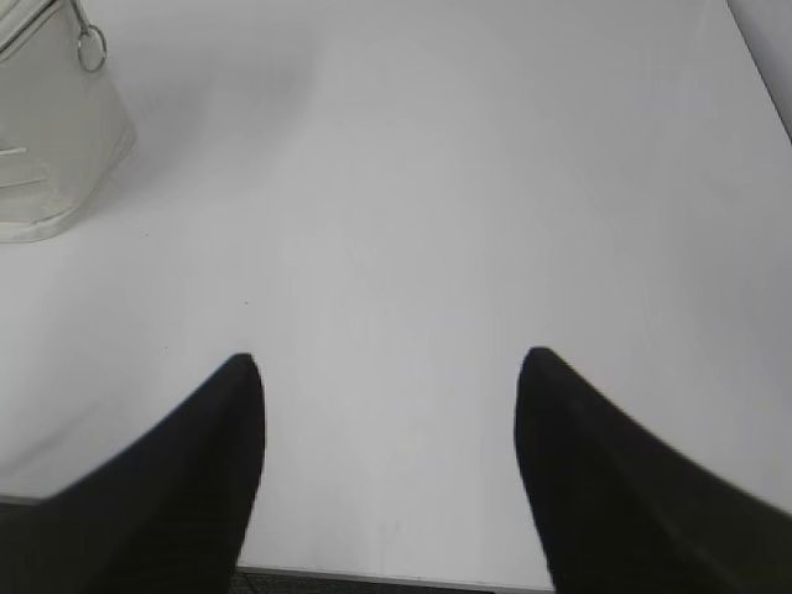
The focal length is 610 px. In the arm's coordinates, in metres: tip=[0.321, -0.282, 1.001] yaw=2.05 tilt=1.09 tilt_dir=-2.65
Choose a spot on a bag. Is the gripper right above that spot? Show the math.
Bag: pixel (67, 129)
Going straight down, the gripper lands at: (397, 593)
Gap right in the picture ≈ -0.193 m
Gap up in the picture ≈ 0.241 m
Picture right, in the arm's axes = (cos(yaw), sin(yaw)) = (cos(2.05), sin(2.05)) = (-0.461, 0.887)
Picture up, in the arm's axes = (-sin(yaw), cos(yaw)) = (-0.887, -0.461)
Move = gap right × picture right + gap up × picture up = -0.193 × (-0.461, 0.887) + 0.241 × (-0.887, -0.461) = (-0.125, -0.282) m
Target = tip + move = (0.321, -0.282) + (-0.125, -0.282) = (0.196, -0.564) m
Length of the move = √((-0.125)² + (-0.282)²) = 0.308 m
Lined up (within 0.02 m)? 0.308 ≥ 0.02, so no
